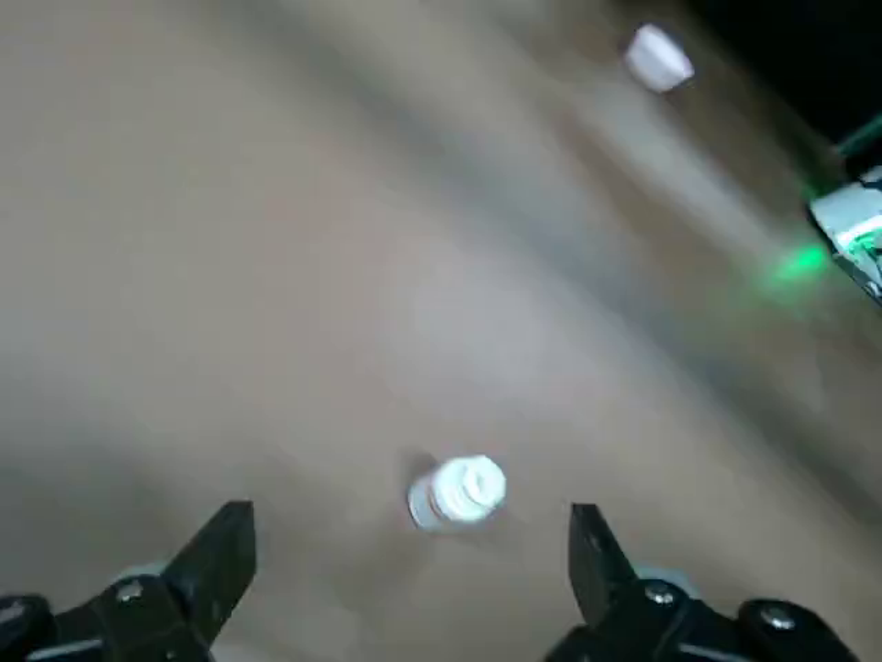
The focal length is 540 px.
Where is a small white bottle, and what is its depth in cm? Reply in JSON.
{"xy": [463, 490], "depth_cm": 28.0}
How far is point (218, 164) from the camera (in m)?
0.360
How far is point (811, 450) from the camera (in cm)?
60.2
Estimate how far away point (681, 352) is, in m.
0.555
